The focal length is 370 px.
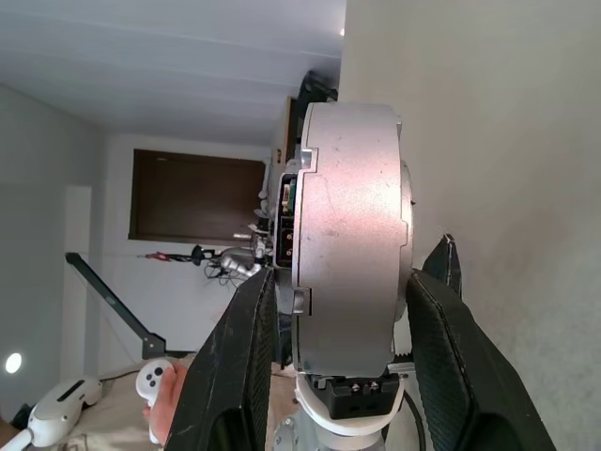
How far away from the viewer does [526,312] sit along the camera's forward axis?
19.9 centimetres

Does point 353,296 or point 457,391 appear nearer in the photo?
point 457,391

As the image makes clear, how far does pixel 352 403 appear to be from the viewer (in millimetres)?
200

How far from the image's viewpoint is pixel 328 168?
0.313ft

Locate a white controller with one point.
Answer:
(155,383)

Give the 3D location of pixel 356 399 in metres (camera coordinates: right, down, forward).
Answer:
(0.032, 0.095, 0.199)

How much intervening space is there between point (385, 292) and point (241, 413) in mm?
44

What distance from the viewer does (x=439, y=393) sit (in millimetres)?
74

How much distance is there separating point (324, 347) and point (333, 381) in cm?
11.8

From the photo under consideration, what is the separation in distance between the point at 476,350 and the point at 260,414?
43mm

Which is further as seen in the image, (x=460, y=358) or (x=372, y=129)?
(x=372, y=129)

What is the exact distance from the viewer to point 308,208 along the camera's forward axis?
92 mm

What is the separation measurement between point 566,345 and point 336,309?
0.149 meters

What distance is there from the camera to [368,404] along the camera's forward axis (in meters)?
0.201

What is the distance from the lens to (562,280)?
7.02 inches

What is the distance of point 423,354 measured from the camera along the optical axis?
0.083m

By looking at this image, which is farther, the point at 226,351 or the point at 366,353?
the point at 366,353

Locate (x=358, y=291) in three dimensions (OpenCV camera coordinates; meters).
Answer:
(0.015, 0.016, 0.089)
